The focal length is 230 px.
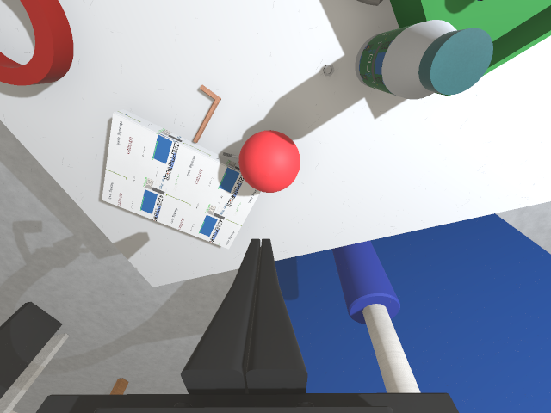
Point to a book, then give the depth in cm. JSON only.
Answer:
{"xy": [175, 181], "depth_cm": 28.6}

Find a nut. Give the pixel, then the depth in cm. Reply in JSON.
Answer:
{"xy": [331, 72], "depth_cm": 23.2}

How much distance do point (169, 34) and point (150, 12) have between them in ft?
0.07

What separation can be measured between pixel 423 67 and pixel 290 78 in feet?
0.46

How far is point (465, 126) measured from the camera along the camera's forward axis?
0.852ft

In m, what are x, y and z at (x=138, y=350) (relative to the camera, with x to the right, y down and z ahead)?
(-1.244, 1.306, 2.106)

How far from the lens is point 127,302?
67.87 inches

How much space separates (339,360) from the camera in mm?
530

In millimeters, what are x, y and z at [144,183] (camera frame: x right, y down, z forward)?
(-163, -28, 289)

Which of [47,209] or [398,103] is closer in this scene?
[398,103]

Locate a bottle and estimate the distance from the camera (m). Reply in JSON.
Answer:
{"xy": [424, 59], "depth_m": 0.129}

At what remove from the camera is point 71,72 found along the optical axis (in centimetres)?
24.3

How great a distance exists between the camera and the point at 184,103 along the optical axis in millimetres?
255

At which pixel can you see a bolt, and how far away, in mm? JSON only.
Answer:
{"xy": [231, 155], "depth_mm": 281}

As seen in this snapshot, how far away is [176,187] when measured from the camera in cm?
29.0

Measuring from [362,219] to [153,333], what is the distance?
87.92 inches

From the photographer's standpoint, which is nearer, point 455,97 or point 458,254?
point 455,97

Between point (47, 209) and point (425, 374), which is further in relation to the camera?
point (47, 209)

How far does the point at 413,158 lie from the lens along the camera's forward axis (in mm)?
281

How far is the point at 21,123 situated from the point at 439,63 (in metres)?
0.41

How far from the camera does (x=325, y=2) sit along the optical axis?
8.14 inches

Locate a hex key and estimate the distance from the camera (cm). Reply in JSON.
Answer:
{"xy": [209, 113], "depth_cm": 25.5}

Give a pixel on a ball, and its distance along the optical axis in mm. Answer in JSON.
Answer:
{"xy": [269, 161], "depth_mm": 221}
